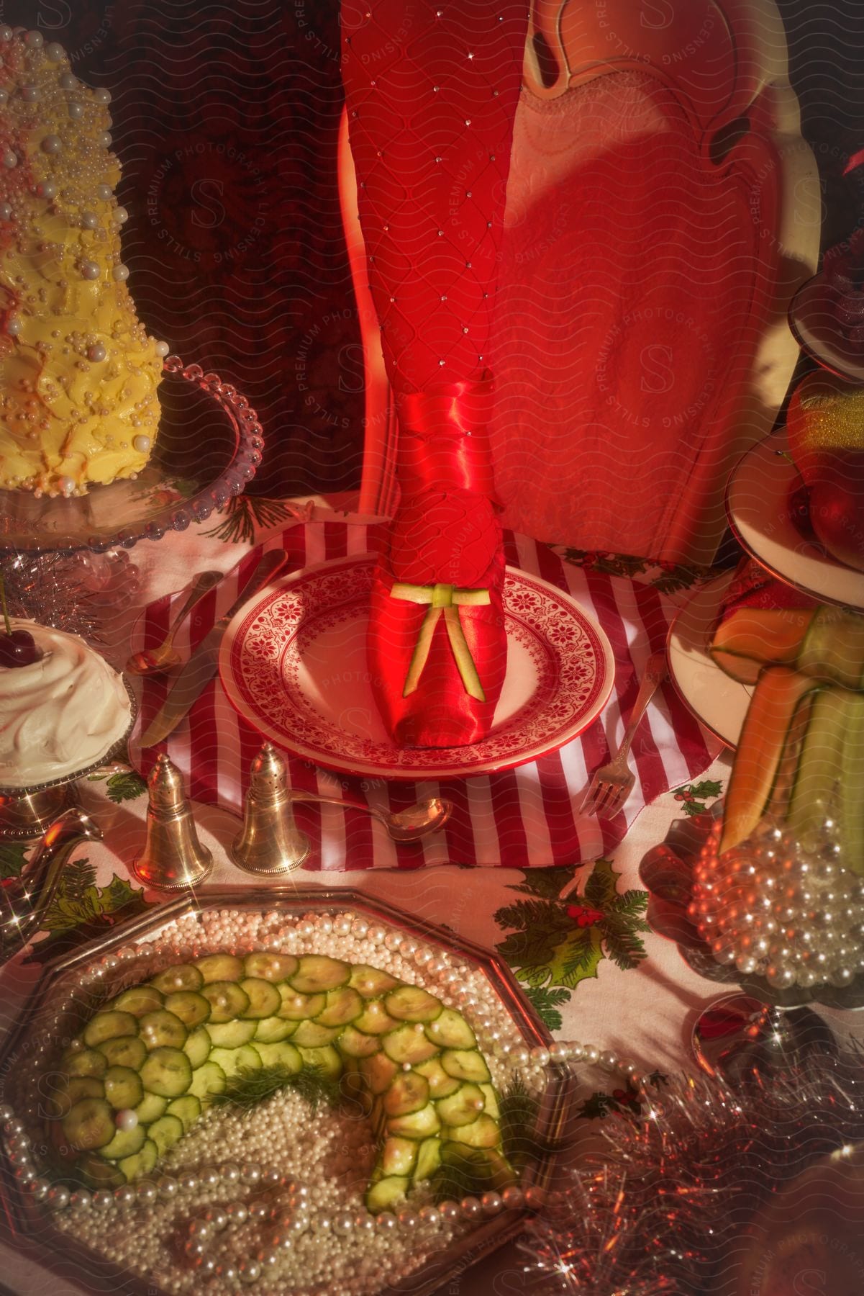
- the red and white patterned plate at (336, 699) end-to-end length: 0.268m
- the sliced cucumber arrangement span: 0.227m
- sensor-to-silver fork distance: 0.961m
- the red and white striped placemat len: 0.390m
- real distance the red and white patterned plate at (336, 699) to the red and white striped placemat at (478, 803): 0.118m
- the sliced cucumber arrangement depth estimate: 0.762m
